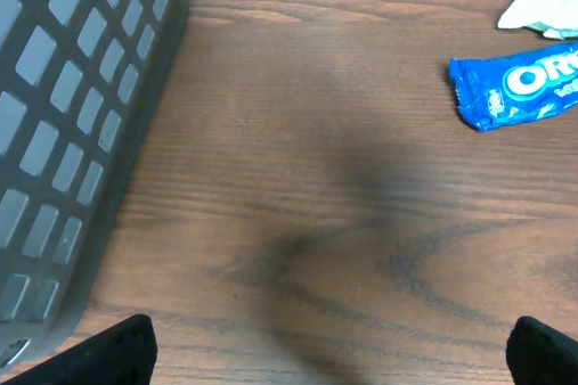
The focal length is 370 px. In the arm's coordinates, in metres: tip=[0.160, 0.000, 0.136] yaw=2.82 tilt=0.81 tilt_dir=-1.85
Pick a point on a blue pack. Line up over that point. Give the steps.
Blue pack: pixel (517, 89)
Where the gripper would land: (336, 340)
Offset right in the picture ≈ 0.130 m
Offset up in the picture ≈ 0.170 m
Picture right, in the arm's axes = (cos(yaw), sin(yaw)) = (cos(2.82), sin(2.82)) = (-0.949, 0.316)
Picture up, in the arm's axes = (-sin(yaw), cos(yaw)) = (-0.316, -0.949)
Move = offset right · picture right + offset up · picture up = 0.130 · (-0.949, 0.316) + 0.170 · (-0.316, -0.949) = (-0.177, -0.120) m
Target = tip + move = (0.160, 0.000) + (-0.177, -0.120) = (-0.017, -0.120) m
Length of the move = √((-0.177)² + (-0.120)²) = 0.214 m
Lined up before moving (within 0.02 m)? 0.214 ≥ 0.02, so no
